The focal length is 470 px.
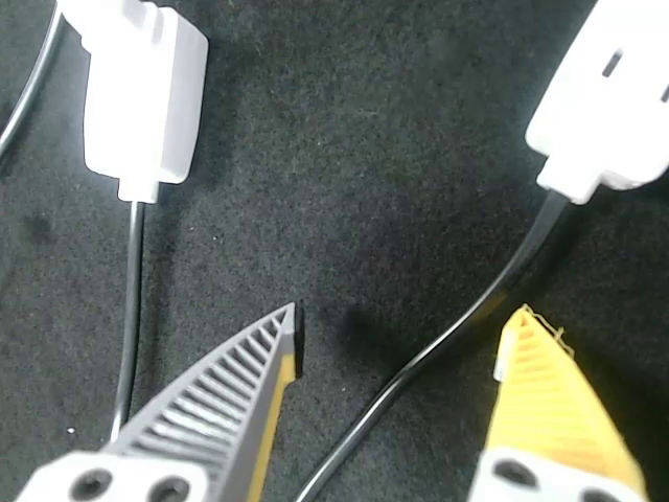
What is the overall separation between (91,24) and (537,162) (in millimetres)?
122

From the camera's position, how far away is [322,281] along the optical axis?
139mm

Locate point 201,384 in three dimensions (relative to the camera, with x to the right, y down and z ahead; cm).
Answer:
(-2.4, 2.8, 9.5)

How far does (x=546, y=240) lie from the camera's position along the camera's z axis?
119 mm

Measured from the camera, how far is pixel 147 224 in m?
0.161

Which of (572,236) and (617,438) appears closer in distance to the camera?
(617,438)

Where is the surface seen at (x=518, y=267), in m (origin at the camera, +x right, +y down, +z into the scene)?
(0.049, 0.006, 0.121)

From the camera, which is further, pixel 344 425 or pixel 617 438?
pixel 344 425

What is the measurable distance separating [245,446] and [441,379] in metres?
0.062

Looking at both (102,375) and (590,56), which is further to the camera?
(102,375)

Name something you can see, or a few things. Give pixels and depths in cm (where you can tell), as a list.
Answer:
- black cord (460, 324)
- white outlet socket (612, 94): 9.8 cm

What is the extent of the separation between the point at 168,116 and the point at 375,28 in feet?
0.210

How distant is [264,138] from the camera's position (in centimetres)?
14.6

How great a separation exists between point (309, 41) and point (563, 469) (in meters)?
0.123

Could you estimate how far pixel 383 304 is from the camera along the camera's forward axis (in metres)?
0.133

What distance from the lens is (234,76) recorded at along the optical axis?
0.150 m

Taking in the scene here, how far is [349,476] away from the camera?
13.6cm

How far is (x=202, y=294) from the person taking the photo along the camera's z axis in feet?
0.501
